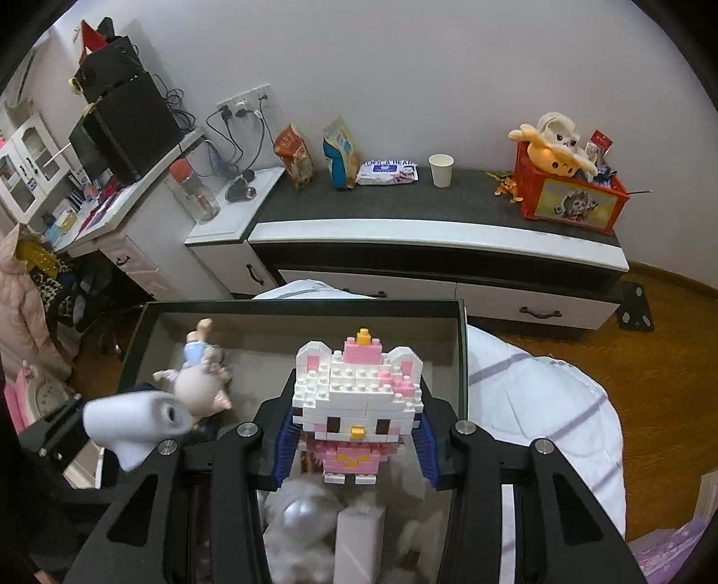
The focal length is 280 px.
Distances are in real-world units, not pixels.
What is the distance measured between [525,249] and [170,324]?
0.72 m

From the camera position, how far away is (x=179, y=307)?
21.6 centimetres

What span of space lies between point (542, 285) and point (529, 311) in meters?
0.13

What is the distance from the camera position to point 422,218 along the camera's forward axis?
2.309 feet

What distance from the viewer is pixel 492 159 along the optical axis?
2.411 ft

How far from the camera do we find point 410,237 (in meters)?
0.68

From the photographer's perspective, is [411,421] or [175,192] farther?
[175,192]

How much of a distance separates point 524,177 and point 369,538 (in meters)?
0.84

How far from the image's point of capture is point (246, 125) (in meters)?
0.79

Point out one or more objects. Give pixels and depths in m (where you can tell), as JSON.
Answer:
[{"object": "box", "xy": [462, 360], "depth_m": 0.140}, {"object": "red toy crate", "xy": [570, 193], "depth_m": 0.512}, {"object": "low cabinet", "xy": [426, 234], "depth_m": 0.671}, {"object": "paper cup", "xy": [441, 170], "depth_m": 0.703}, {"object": "monitor", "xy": [121, 130]}]

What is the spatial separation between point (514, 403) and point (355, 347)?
145 mm

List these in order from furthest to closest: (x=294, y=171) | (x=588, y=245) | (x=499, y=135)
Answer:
(x=294, y=171)
(x=499, y=135)
(x=588, y=245)

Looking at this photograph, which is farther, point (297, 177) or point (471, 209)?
point (297, 177)

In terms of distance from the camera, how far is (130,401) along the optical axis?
100 mm

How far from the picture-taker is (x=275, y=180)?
917 mm

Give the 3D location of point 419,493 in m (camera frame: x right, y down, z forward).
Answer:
(0.042, 0.119, 0.145)

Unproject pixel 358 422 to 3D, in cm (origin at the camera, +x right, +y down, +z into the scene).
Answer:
(0.1, 3.6, 8.1)

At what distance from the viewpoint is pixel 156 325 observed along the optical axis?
22.8cm
